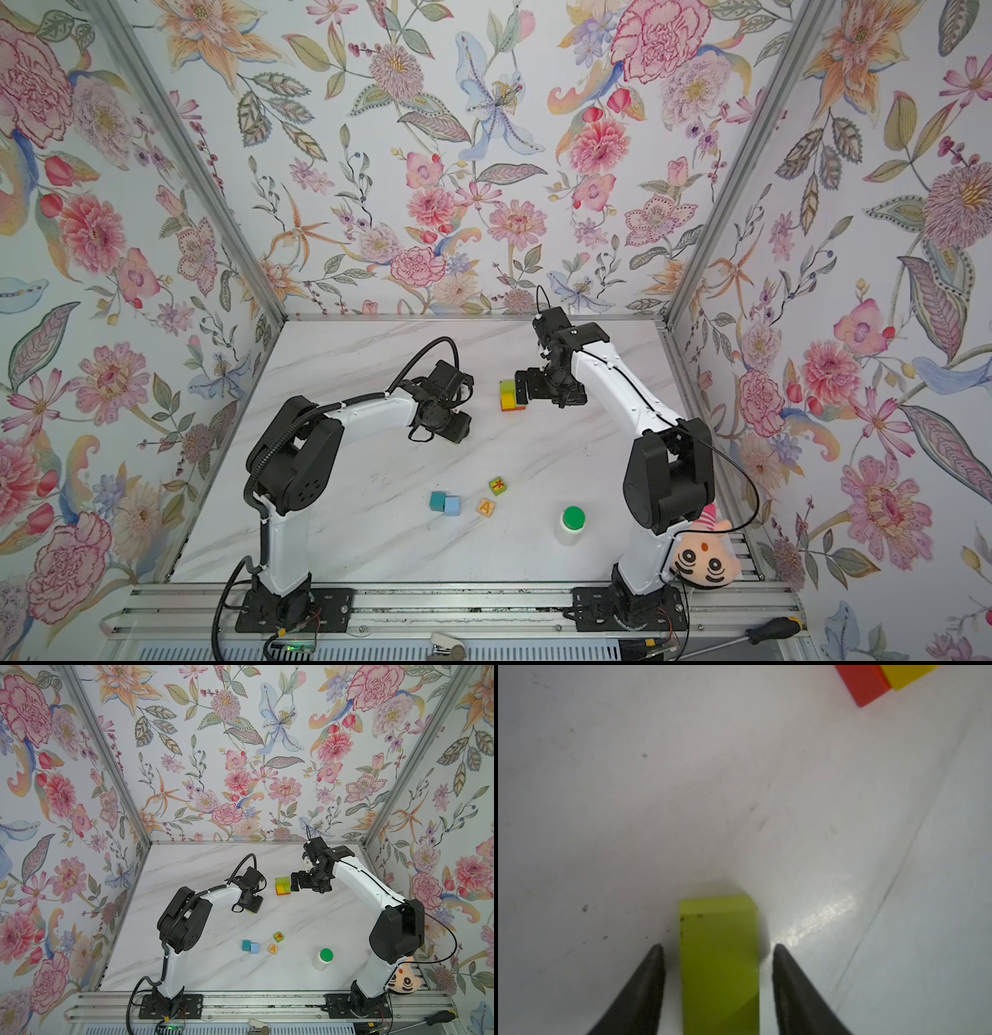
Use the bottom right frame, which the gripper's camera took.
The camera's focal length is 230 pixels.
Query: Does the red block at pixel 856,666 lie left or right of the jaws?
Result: right
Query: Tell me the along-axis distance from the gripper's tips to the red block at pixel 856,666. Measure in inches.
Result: 1.8in
